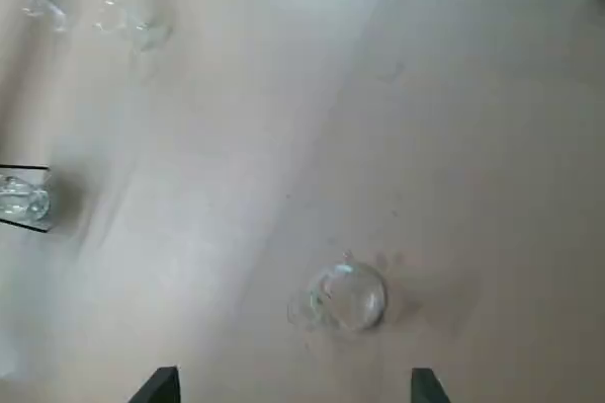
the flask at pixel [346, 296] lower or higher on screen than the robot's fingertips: higher
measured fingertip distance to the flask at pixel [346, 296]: 0.338 m
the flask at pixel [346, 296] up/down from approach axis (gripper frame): down by 0.061 m
